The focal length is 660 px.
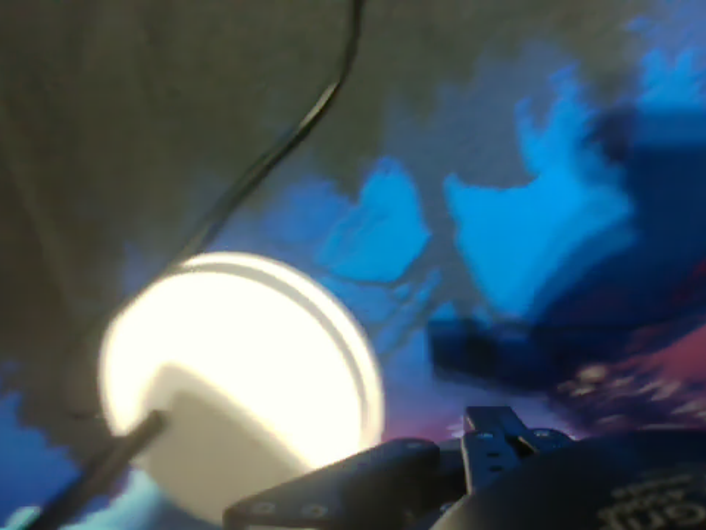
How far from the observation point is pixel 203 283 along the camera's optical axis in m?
0.304

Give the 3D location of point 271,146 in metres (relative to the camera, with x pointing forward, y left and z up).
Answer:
(0.296, 0.036, 0.052)

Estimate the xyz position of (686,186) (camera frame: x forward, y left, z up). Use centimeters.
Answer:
(24.2, -12.3, 2.9)

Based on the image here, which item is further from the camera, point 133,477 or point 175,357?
point 133,477

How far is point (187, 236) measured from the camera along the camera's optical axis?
32.6 centimetres

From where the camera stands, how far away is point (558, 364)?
281mm

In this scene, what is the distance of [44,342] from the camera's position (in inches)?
14.94

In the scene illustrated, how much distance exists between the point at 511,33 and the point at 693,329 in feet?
0.441

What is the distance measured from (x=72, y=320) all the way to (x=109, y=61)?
14.2 cm

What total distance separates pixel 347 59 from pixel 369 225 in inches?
2.75

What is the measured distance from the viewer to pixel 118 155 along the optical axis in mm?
324

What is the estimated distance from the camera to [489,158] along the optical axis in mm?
264

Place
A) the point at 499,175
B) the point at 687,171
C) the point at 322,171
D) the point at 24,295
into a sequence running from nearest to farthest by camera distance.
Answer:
1. the point at 687,171
2. the point at 499,175
3. the point at 322,171
4. the point at 24,295

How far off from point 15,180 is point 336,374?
0.197 m

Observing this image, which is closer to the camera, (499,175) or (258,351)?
(499,175)

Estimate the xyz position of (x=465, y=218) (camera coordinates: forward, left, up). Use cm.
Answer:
(27.6, -4.7, 1.9)

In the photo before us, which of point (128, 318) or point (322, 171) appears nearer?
point (322, 171)

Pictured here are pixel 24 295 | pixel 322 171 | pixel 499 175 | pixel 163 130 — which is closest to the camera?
pixel 499 175

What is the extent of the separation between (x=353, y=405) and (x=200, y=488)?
0.101 meters

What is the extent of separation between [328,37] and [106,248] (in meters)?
0.160

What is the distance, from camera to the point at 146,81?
1.006ft

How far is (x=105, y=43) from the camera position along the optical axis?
307 mm

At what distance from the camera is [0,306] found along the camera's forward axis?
0.382m
